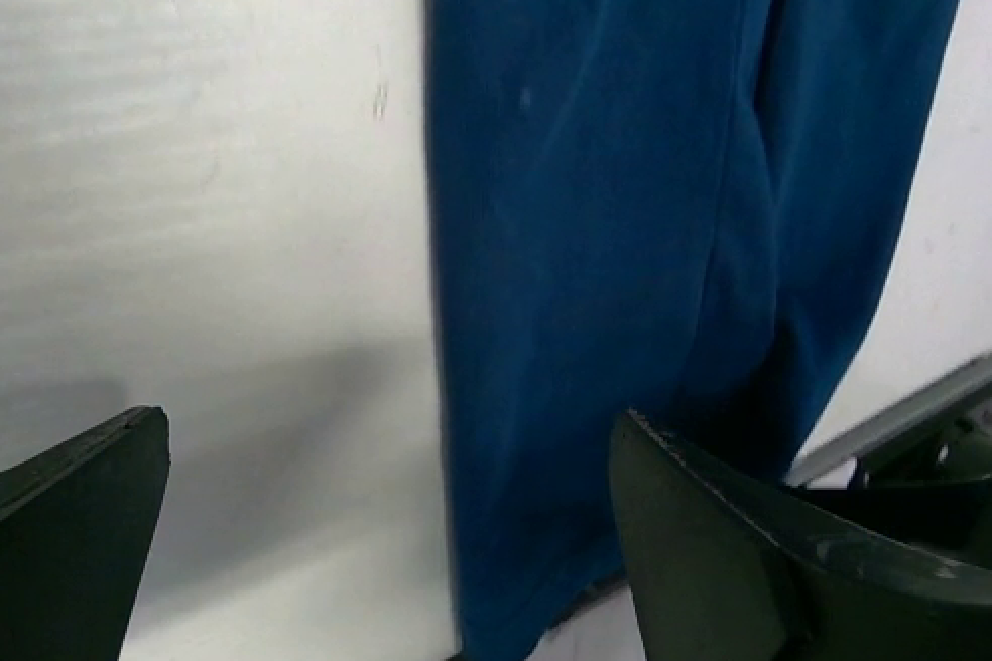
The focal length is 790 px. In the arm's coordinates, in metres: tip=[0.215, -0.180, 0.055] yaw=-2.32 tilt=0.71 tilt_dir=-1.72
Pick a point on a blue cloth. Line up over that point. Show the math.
Blue cloth: pixel (690, 41)
Going straight down, the gripper lands at: (281, 340)
Gap right in the image ≈ 0.119 m
Gap up in the image ≈ 0.056 m
Image right, in the arm's axes = (cos(yaw), sin(yaw)) = (cos(-2.32), sin(-2.32)) = (-0.681, -0.732)
Image up, in the arm's axes = (-sin(yaw), cos(yaw)) = (0.732, -0.681)
Move = gap right × image right + gap up × image up = 0.119 × (-0.681, -0.732) + 0.056 × (0.732, -0.681) = (-0.040, -0.125) m
Goal = tip + move = (0.215, -0.180) + (-0.040, -0.125) = (0.175, -0.305) m
Distance to move = √((-0.040)² + (-0.125)²) = 0.131 m
Lined up before moving (within 0.02 m)? 0.131 ≥ 0.02, so no
